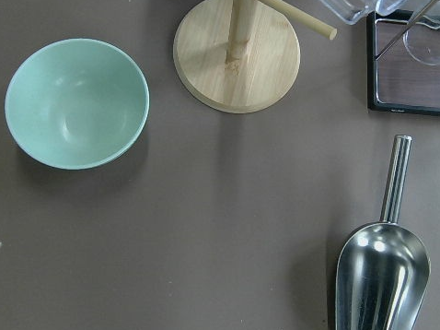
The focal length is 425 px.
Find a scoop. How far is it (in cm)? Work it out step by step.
Pixel: (382, 282)
Edge pixels: (342, 248), (426, 251)
Apparent span = √((426 − 342)² + (251 − 248)²) = 84 px
Real span ≈ 8.5 cm
Depth = focal length × real span ÷ apparent span = 425 × 8.5 ÷ 84 = 43.0 cm
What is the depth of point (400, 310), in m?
0.430
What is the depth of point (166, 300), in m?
0.435
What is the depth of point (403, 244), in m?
0.440
